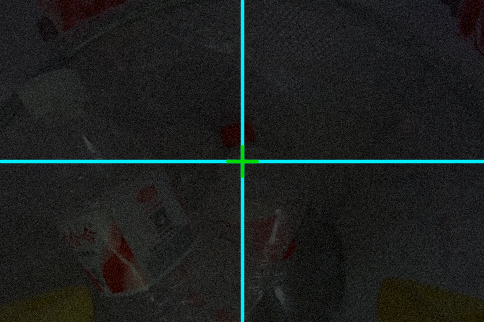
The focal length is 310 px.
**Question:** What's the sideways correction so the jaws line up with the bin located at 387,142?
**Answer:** Right by 0.11 meters

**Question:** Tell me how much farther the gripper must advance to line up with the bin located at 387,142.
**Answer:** Approx. 0.13 meters

